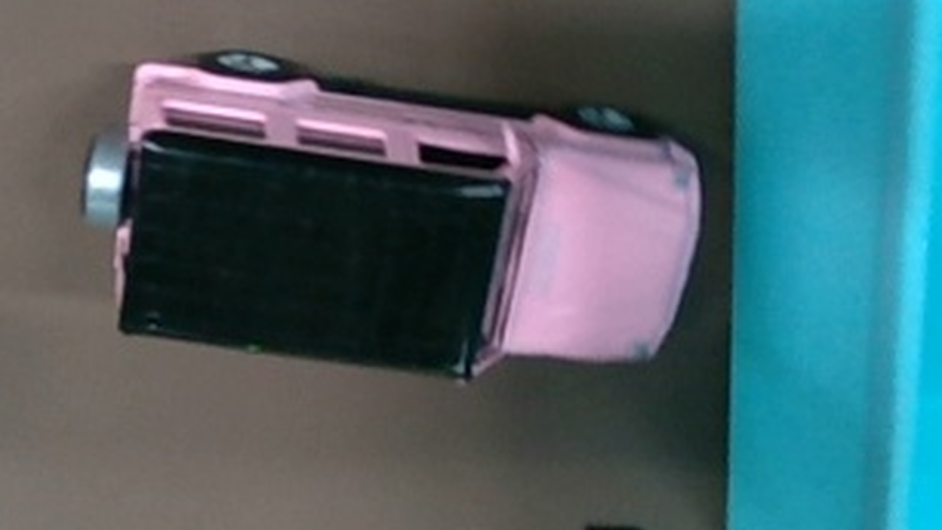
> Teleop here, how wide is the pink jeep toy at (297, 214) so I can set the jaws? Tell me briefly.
Probably around 0.057 meters.
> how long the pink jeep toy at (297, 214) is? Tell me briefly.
I'd say 0.126 meters.
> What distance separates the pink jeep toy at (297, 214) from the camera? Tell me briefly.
0.232 meters or so.
